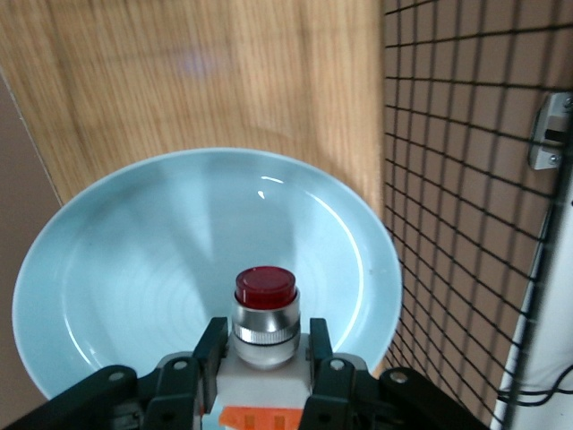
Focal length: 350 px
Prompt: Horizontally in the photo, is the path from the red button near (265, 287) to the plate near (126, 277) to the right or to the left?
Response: left

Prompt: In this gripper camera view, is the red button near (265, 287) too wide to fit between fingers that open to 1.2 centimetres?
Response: Yes

